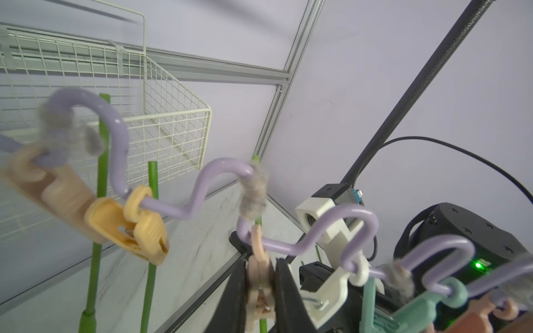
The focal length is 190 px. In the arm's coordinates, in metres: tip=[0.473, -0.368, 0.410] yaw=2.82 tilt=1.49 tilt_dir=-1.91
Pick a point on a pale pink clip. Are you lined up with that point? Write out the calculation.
Pale pink clip: at (258, 300)
Spot straight below the gripper: (262, 269)
Error right in the picture ~ -0.001 m
Error up in the picture ~ -0.013 m
Picture right, in the arm's axes = (cos(yaw), sin(yaw)) = (cos(2.82), sin(2.82)) = (-0.949, 0.316)
Picture up, in the arm's axes = (-sin(yaw), cos(yaw)) = (-0.316, -0.949)
Move = error right * picture right + error up * picture up = -0.001 * (-0.949, 0.316) + (-0.013) * (-0.316, -0.949) = (0.005, 0.012) m
Target = tip + move = (0.473, -0.368) + (0.005, 0.012) = (0.478, -0.356) m
Distance to move = sqrt(0.005**2 + 0.012**2) = 0.013 m
Lined up (within 0.02 m)? 0.013 < 0.02, so yes
